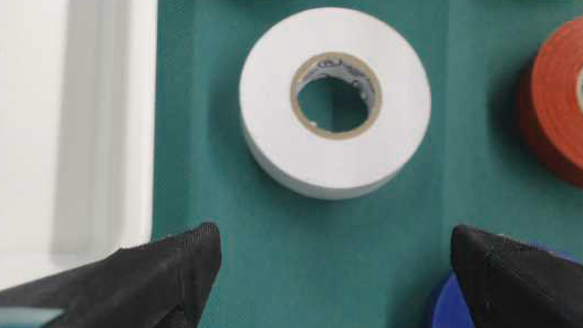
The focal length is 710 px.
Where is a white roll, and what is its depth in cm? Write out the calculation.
Pixel: (341, 43)
Opposite edges: (335, 8), (335, 198)
Apparent span = 198 - 8 = 190 px
Physical span ≈ 7.7 cm
Distance from the camera = focal length · physical span / apparent span = 710 · 7.7 / 190 = 28.8 cm
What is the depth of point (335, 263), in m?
0.280
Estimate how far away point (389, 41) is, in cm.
28.4
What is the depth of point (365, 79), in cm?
28.3
